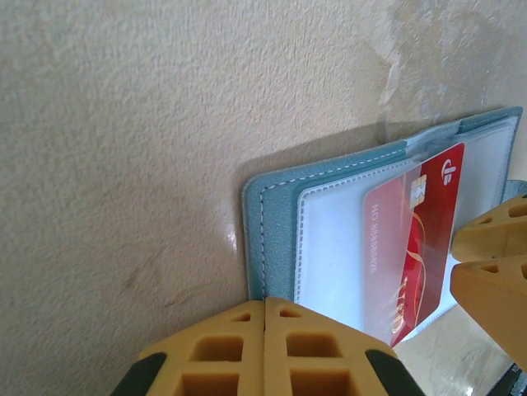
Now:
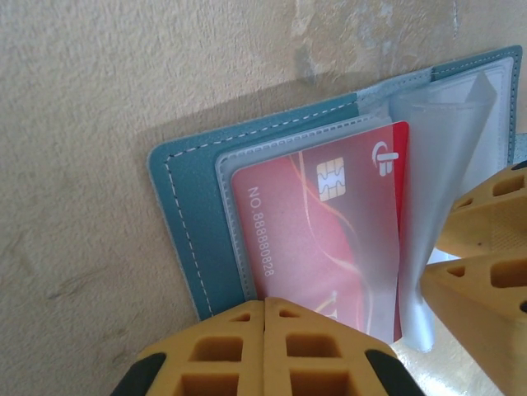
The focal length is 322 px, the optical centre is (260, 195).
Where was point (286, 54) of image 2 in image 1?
[372, 117]
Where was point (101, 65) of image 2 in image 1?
[253, 113]
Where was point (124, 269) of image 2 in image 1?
[223, 285]
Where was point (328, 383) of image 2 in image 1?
on the gripper
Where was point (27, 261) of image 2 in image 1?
[159, 272]
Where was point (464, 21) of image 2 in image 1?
[487, 103]
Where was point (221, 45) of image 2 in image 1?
[333, 106]
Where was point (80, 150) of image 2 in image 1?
[220, 181]
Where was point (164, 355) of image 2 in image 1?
on the gripper
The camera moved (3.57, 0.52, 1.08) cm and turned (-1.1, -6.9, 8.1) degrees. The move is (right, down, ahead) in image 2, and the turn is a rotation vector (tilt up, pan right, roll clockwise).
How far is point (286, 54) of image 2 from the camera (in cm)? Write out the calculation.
In image 1: (372, 117)
Lens distortion: small
Corrected for the turn = (372, 117) rotated by (1.1, 6.9, -8.1) degrees = (405, 88)
Disparity in x = 405 - 286 = 119 px
Pixels from centre = 405 - 260 = 145 px
Depth = (focal length * move right - pixels from centre * move ahead) / disparity = (322 * 3.57 - 145 * 1.08) / 119 = (1149.54 - 156.6) / 119 = 992.94 / 119 = 8.3 cm
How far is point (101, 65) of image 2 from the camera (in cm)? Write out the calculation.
In image 1: (253, 113)
Lens distortion: small
Corrected for the turn = (253, 113) rotated by (1.1, 6.9, -8.1) degrees = (280, 105)
Disparity in x = 280 - 101 = 179 px
Pixels from centre = 280 - 260 = 20 px
Depth = (focal length * move right - pixels from centre * move ahead) / disparity = (322 * 3.57 - 20 * 1.08) / 179 = (1149.54 - 21.6) / 179 = 1127.94 / 179 = 6.3 cm
